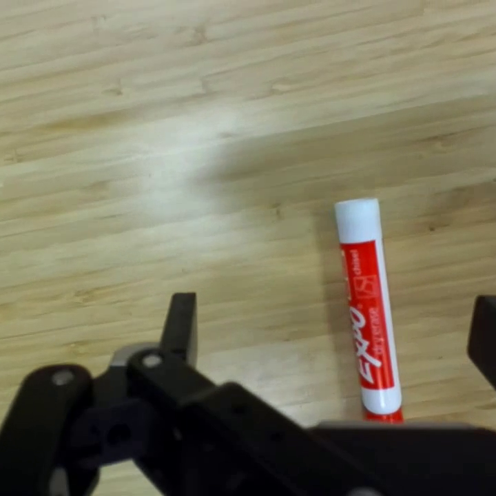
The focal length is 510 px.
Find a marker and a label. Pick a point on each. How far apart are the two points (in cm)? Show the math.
Marker: at (357, 212), depth ≈ 20.2 cm
Label: at (360, 252), depth ≈ 20.4 cm
Gap across the image ≈ 1.6 cm
Depth gap = 20.4 - 20.2 = 0.2 cm
Distance = √(gap across the image² + depth gap²) = √(1.6² + 0.2²) = 1.6 cm
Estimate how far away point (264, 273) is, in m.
0.22
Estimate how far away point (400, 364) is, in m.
0.23
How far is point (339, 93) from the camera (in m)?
0.21
